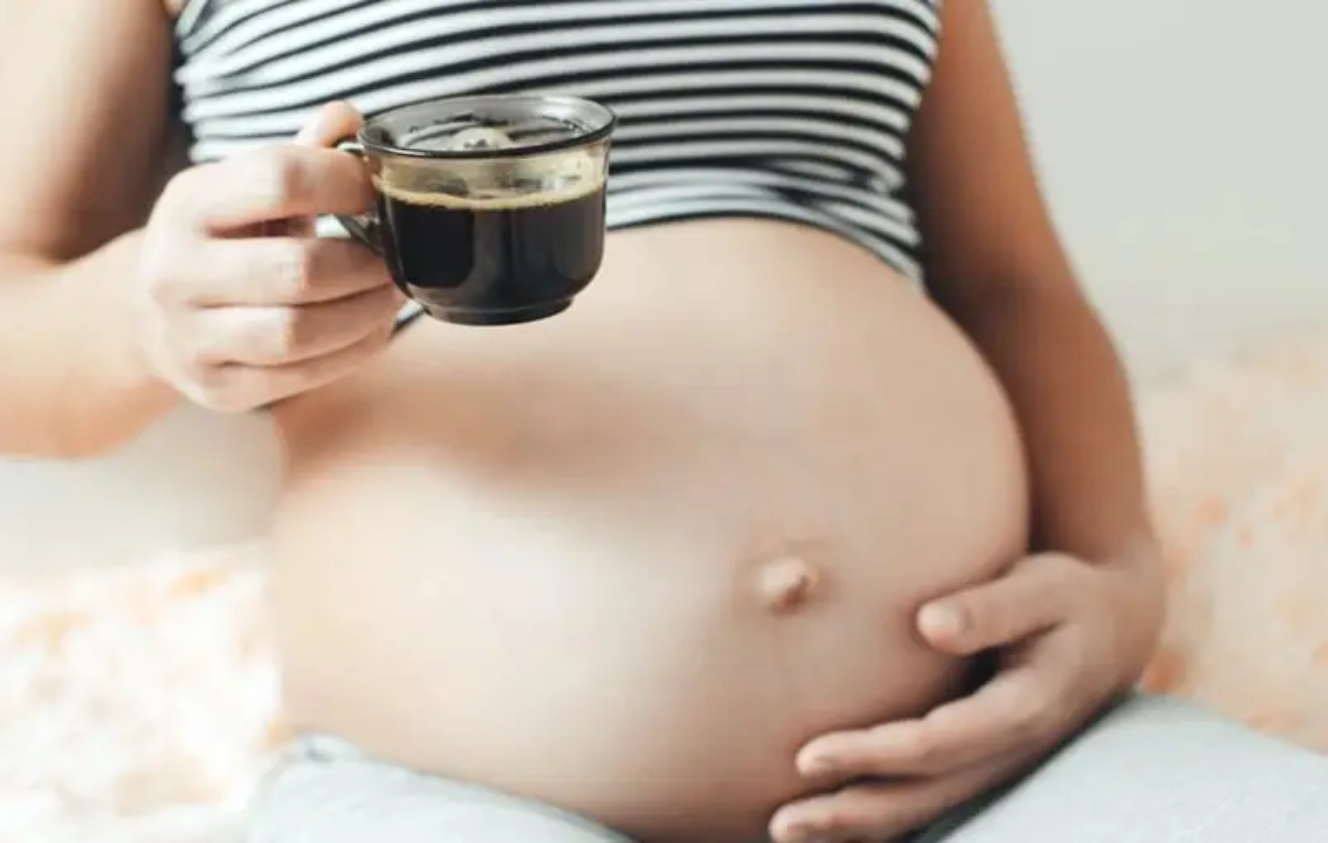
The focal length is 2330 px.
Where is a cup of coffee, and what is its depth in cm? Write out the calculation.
Location: (488, 204)
Edge pixels: (343, 217), (604, 200)
Size in pixels = √((604 − 343)² + (217 − 200)²) = 262 px
Physical size ≈ 9.3 cm
Distance = focal length × physical size / size in pixels = 2330 × 9.3 / 262 = 82.7 cm
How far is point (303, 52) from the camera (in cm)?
103.0
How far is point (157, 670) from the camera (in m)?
1.196
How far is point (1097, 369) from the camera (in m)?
1.179
